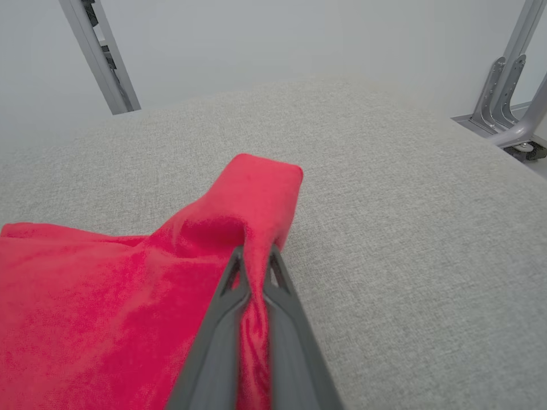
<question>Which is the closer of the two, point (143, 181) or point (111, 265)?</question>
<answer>Point (111, 265)</answer>
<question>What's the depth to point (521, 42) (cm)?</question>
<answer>75.8 cm</answer>
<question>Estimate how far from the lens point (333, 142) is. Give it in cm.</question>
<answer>26.9 cm</answer>
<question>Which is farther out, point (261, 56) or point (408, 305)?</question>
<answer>Point (261, 56)</answer>
